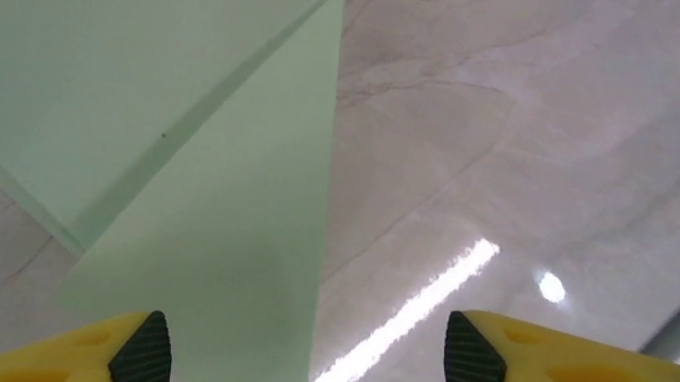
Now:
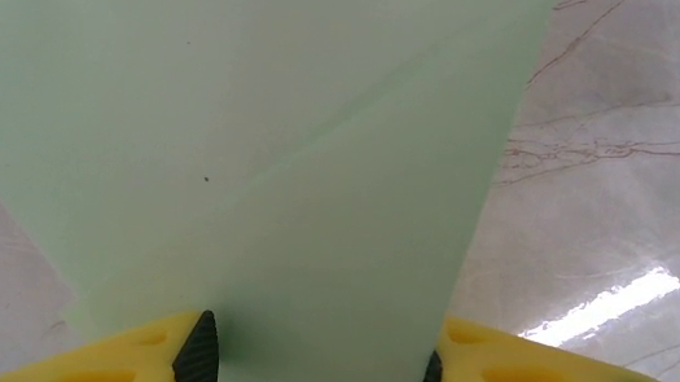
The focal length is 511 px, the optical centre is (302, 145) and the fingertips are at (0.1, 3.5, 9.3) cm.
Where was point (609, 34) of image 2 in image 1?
[365, 22]
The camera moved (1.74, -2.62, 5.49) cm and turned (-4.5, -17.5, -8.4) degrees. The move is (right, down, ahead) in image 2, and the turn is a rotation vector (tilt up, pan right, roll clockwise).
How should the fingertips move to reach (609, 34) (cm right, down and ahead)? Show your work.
In image 1: (365, 22)
Lens distortion: too large to triangulate
Estimated depth ≈ 10.6 cm
Right of the camera = (x − centre x) × depth / focal length = (609 − 302) × 10.6 / 511 = 6.4 cm
Down from the camera = (y − centre y) × depth / focal length = (34 − 145) × 10.6 / 511 = -2.3 cm
Offset = (right, down, depth) − fingertips = (6.4, -2.3, 10.6) − (0.1, 3.5, 9.3) = (6.3, -5.8, 1.3) cm
If I closed now, would that point be between the fingertips? no
